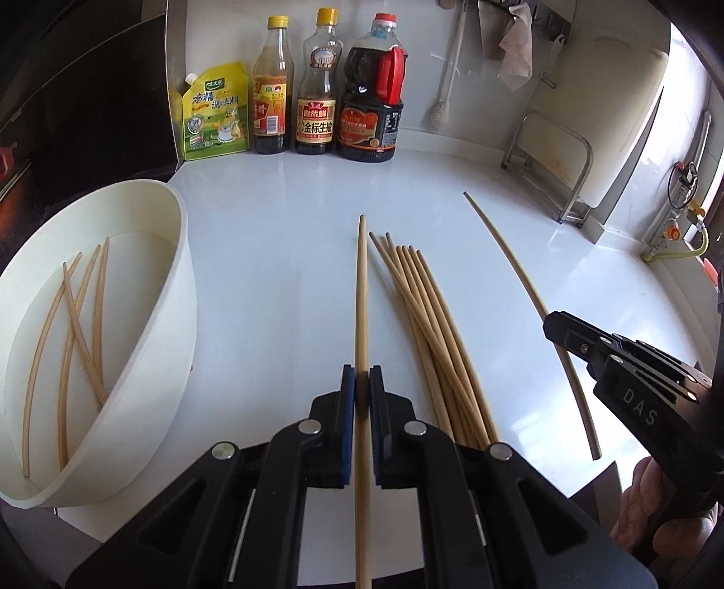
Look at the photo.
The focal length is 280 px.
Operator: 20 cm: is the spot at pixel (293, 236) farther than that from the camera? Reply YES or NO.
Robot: YES.
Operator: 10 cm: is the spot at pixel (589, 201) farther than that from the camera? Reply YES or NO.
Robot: YES.
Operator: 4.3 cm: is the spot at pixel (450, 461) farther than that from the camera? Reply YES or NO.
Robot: YES.
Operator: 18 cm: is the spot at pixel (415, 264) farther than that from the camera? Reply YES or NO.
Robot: YES.
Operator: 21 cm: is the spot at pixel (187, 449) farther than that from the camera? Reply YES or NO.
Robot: NO.
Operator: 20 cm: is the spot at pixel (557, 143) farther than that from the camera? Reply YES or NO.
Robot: YES.
